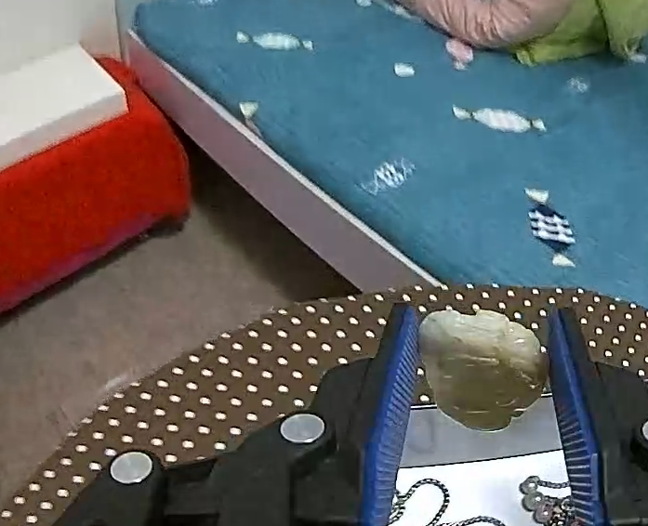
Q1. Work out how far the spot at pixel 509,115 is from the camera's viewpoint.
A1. Around 0.997 metres.

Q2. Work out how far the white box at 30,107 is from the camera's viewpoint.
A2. Around 1.037 metres.

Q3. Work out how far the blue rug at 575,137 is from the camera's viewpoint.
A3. Around 0.961 metres.

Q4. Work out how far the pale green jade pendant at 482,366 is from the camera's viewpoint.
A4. Around 0.118 metres.

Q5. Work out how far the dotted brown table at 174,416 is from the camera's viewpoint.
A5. Around 0.286 metres.

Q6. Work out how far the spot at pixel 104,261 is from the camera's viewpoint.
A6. Around 1.283 metres.

